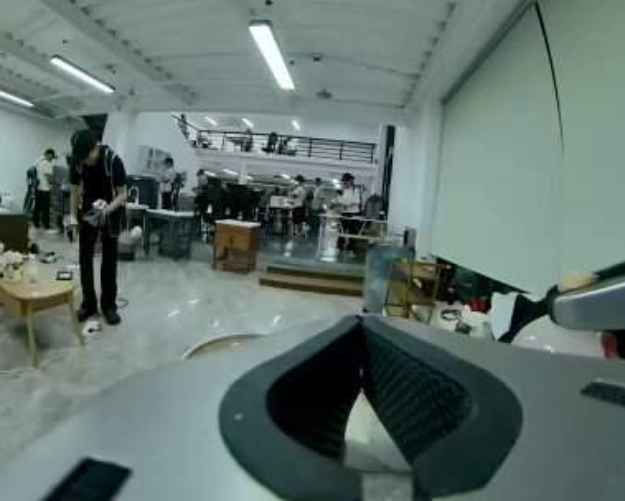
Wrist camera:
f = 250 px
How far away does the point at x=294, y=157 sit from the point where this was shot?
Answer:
4.93 m
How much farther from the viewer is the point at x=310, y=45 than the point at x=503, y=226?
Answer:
0.75 m
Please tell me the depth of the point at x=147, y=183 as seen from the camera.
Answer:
4.38 m
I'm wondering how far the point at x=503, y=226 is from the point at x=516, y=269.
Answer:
0.30 m
